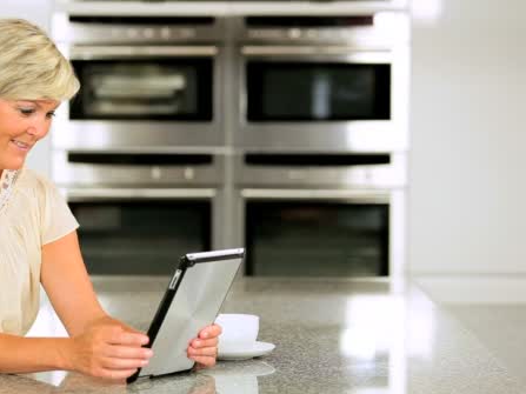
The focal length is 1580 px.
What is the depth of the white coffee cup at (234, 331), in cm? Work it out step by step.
Edges: (215, 322), (259, 322)
True size ≈ 8.2 cm
Size in the image = 259 - 215 = 44 px
Distance = focal length · true size / size in the image = 1580 · 8.2 / 44 = 294.5 cm
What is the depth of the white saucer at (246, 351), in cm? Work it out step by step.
Edges: (217, 351), (274, 349)
True size ≈ 10.4 cm
Size in the image = √((274 - 217)² + (351 - 349)²) = 57 px
Distance = focal length · true size / size in the image = 1580 · 10.4 / 57 = 288.3 cm
